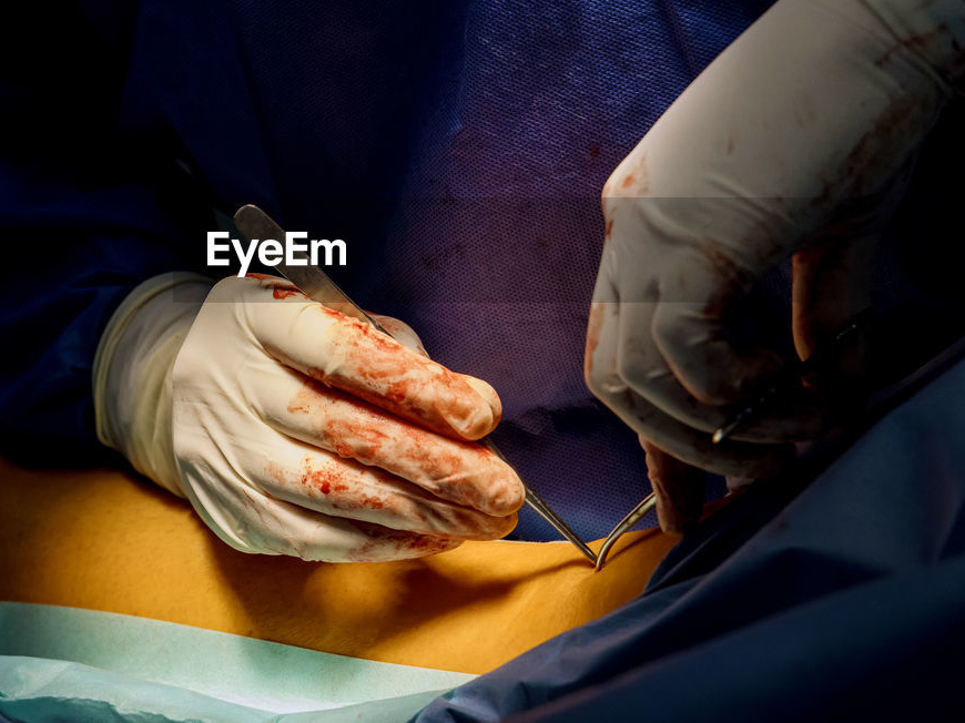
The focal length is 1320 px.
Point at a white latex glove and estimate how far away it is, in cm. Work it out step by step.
Position in the image: (300, 424)
Edge pixels: (103, 347), (517, 509)
Size in pixels = √((517 − 103)² + (509 − 347)²) = 445 px
Physical size ≈ 17.8 cm
Depth = focal length × physical size ÷ size in pixels = 1320 × 17.8 ÷ 445 = 52.8 cm
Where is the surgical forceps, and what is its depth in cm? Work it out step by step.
Position in the image: (747, 414)
Edge pixels: (593, 561), (866, 312)
Size in pixels = √((866 − 593)² + (561 − 312)²) = 369 px
Physical size ≈ 12.7 cm
Depth = focal length × physical size ÷ size in pixels = 1320 × 12.7 ÷ 369 = 45.4 cm
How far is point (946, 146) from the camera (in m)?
0.479
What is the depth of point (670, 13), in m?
0.493
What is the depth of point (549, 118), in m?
0.515
